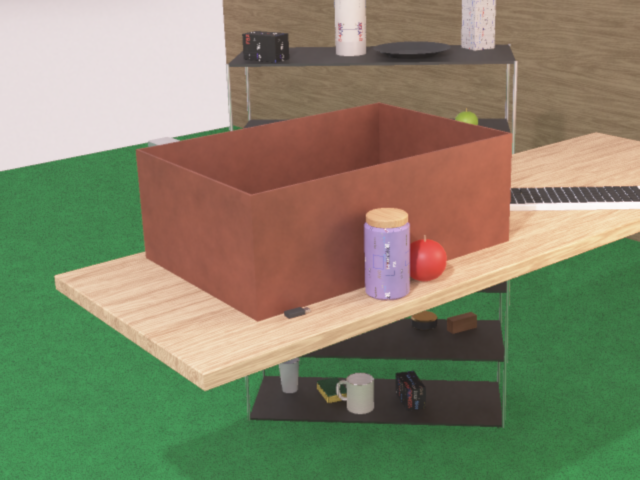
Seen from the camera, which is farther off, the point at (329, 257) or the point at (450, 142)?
the point at (450, 142)
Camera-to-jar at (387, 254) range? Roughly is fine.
approx. 172 cm
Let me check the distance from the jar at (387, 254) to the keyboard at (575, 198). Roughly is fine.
approx. 67 cm
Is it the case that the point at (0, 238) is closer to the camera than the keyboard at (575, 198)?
no
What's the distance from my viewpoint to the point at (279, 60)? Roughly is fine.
approx. 284 cm
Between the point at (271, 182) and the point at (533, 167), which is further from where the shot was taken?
the point at (533, 167)
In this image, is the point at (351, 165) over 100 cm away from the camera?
yes
